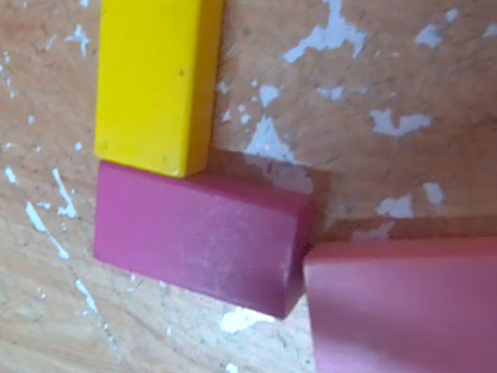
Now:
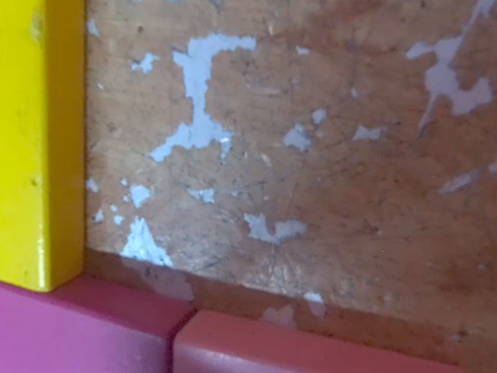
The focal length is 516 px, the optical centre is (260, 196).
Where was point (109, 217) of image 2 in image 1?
[236, 117]
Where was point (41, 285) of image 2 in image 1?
[177, 172]
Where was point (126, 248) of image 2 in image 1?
[250, 146]
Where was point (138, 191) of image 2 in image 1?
[267, 91]
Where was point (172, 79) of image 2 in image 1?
out of view
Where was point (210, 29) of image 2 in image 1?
out of view
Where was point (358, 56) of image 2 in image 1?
out of view
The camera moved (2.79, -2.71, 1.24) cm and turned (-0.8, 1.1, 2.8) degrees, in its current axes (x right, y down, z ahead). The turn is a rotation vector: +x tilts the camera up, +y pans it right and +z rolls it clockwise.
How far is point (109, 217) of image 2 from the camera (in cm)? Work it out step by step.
Match in image 1: (236, 117)
Lens distortion: small, but non-square pixels can throw off triangulation
Depth by eye ≈ 13.1 cm
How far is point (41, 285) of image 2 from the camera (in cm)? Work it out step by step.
Match in image 1: (177, 172)
Lens distortion: small, but non-square pixels can throw off triangulation
Depth by eye ≈ 12.3 cm
